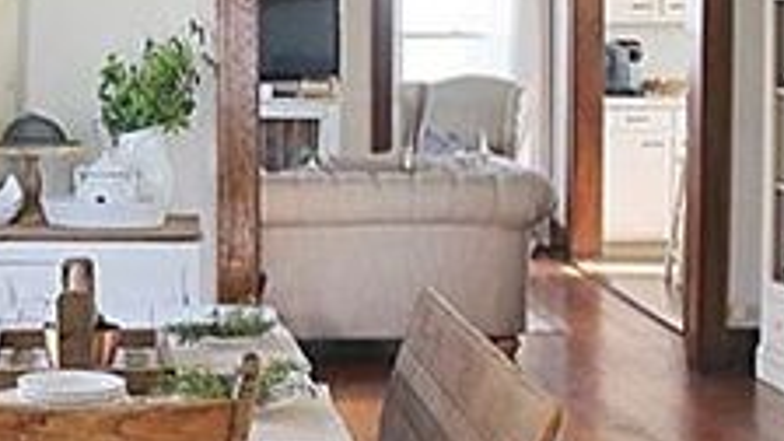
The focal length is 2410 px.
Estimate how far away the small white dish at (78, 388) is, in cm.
354.1
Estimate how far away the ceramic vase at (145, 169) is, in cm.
637.9
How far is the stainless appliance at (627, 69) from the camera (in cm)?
1425.8
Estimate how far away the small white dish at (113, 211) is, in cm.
626.2
